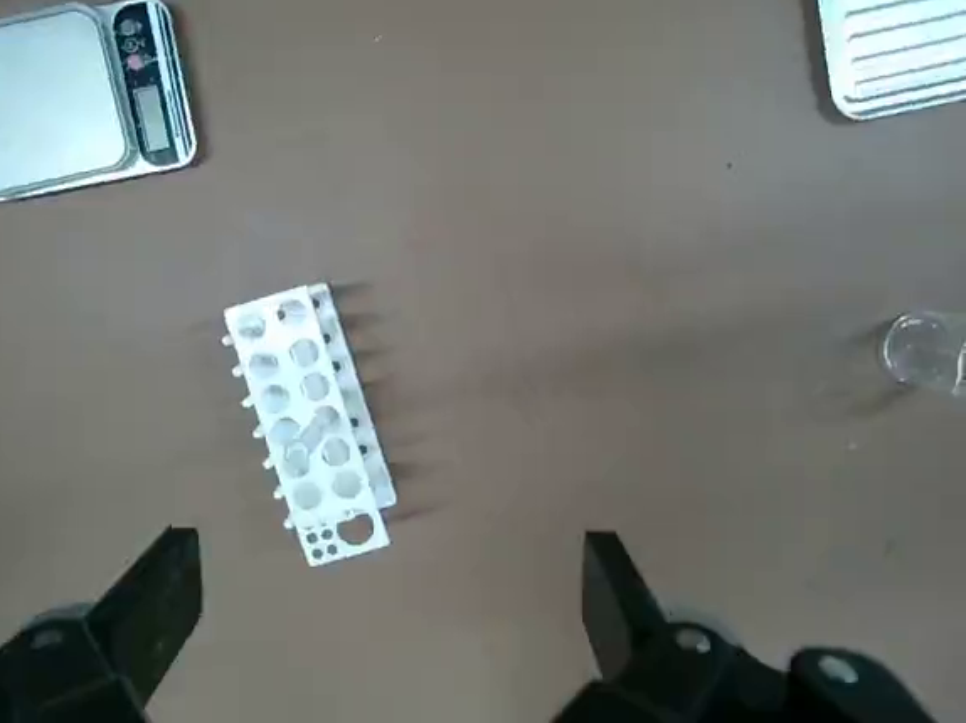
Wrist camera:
Prompt: How far does the rack extend at its longest? Reply in plain English.
Response: Looks like 22.6 centimeters.

